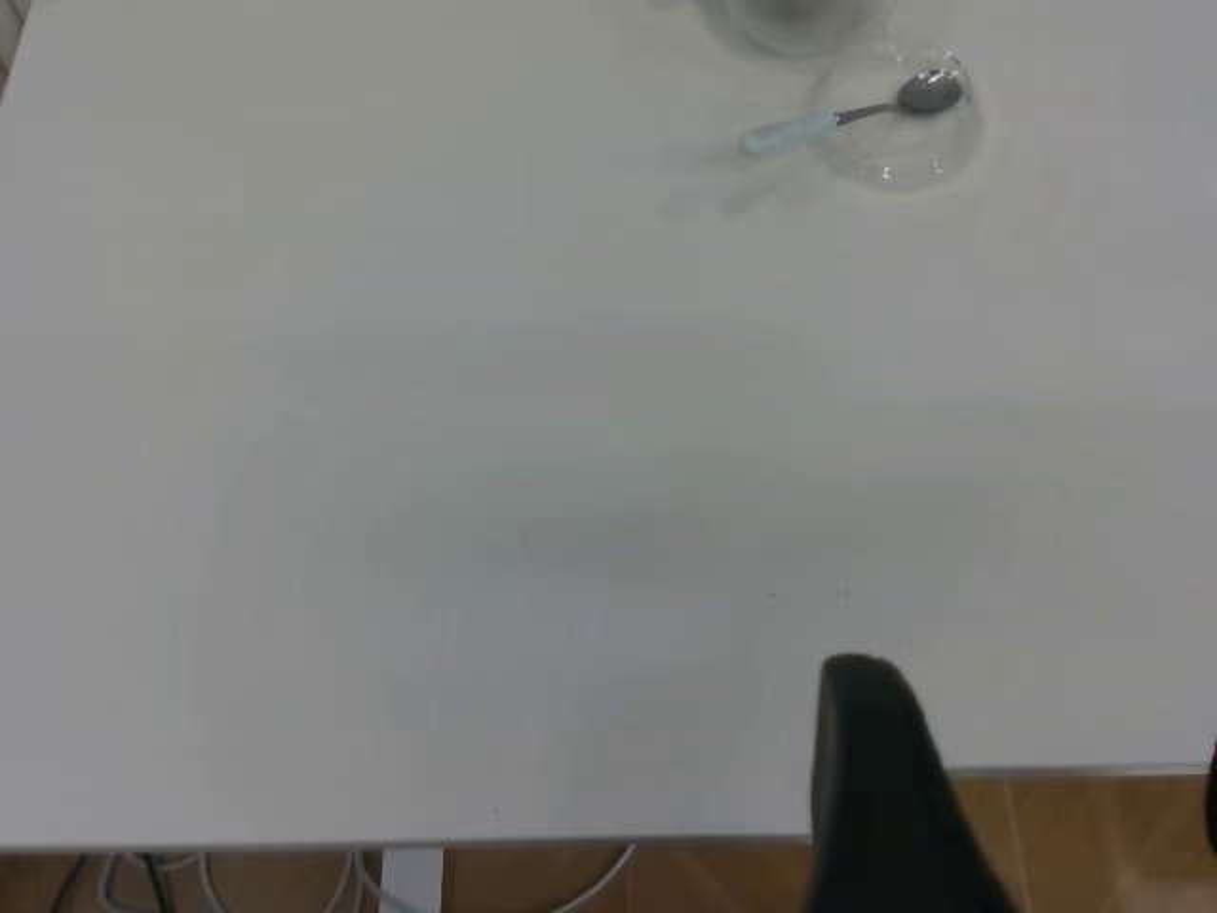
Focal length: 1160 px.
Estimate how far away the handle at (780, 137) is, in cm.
61.1
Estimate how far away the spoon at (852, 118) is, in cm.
61.4
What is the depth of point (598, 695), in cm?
47.3
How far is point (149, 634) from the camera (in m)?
0.483
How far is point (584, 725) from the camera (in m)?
0.467
